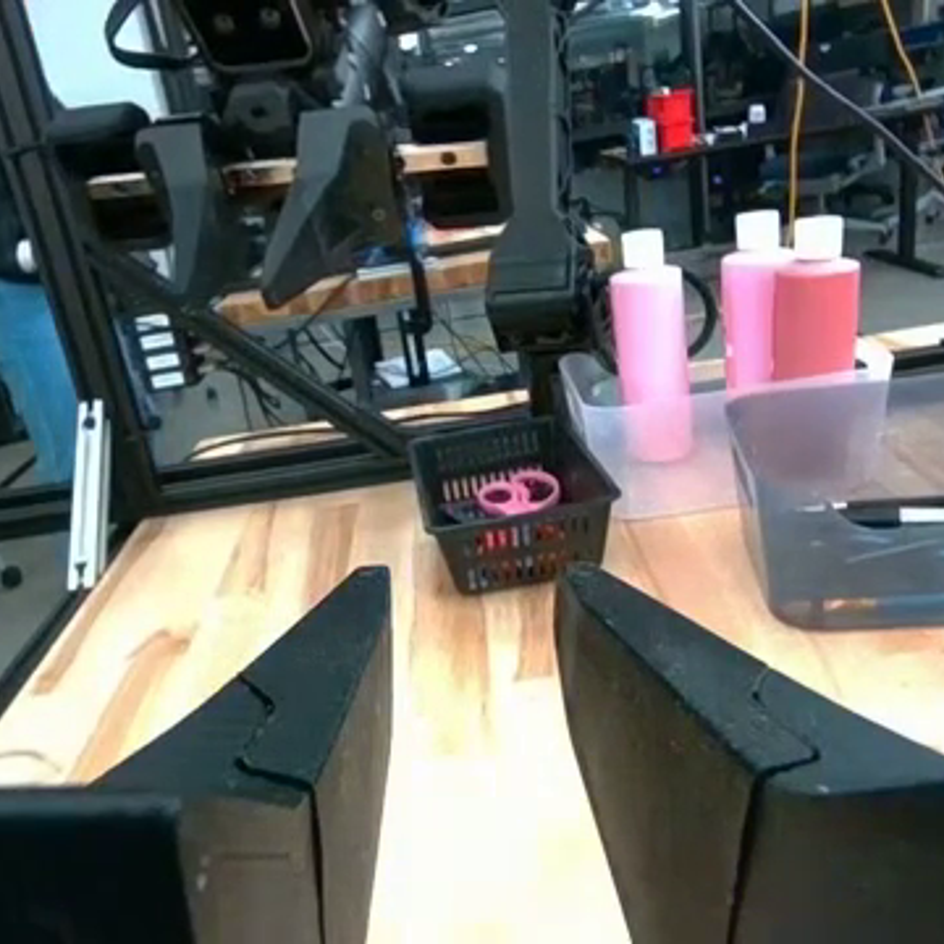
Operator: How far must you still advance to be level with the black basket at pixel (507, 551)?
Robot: 35.0 centimeters
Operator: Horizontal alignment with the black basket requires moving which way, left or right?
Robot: right
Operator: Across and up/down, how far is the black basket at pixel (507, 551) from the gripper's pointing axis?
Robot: right: 4.6 centimeters, down: 16.1 centimeters
